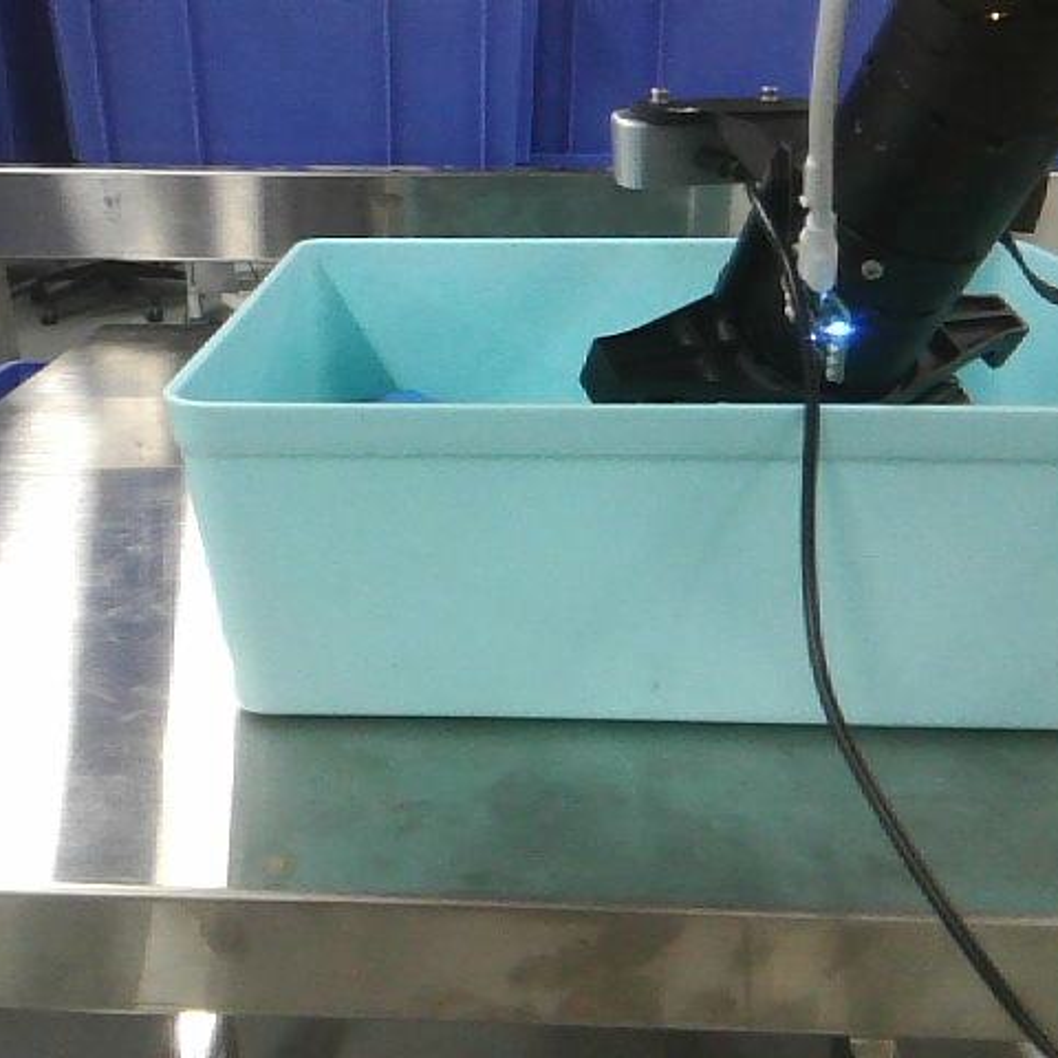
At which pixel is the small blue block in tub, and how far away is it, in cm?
(397, 393), 51.4 cm
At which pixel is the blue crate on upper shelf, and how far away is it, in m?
(142, 82), 0.771 m
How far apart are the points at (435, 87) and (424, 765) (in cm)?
58.2
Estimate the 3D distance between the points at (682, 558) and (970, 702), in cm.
9.6
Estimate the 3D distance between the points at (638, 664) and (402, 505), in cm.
8.1
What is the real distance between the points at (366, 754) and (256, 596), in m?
0.061
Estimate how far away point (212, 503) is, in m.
0.290
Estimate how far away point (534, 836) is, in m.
0.332
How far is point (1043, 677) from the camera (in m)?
0.304
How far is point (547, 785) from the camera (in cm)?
32.5
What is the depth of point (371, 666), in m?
0.312
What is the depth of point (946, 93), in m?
0.269
